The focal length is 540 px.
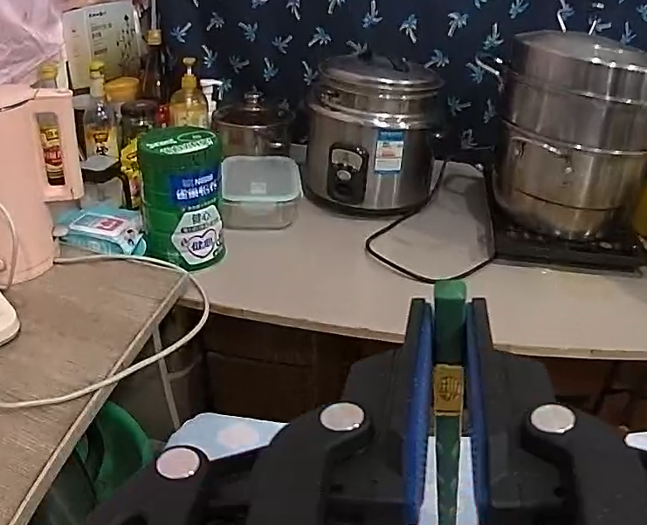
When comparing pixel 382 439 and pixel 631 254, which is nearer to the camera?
pixel 382 439

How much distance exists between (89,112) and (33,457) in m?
0.680

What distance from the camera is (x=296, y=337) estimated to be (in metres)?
0.896

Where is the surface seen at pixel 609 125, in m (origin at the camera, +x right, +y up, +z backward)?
(0.431, 0.203, -0.711)

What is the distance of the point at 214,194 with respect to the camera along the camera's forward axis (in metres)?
0.761

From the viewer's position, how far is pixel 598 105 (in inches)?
27.51

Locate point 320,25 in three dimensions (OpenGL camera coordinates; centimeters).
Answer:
(-2.3, 51.1, -109.5)

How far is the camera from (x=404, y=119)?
0.883m

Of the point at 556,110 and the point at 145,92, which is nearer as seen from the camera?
the point at 556,110

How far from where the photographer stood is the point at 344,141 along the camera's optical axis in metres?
0.900

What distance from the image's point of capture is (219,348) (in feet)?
3.083

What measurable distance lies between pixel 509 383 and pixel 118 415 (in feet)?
2.701

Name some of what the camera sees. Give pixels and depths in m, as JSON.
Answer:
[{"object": "counter", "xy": [360, 288], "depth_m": 0.785}]

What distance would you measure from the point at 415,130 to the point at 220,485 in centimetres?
88.0

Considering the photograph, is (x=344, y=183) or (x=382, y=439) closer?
(x=382, y=439)

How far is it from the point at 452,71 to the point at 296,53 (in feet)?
1.170

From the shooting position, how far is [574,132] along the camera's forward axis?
734 millimetres

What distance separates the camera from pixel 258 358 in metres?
0.934
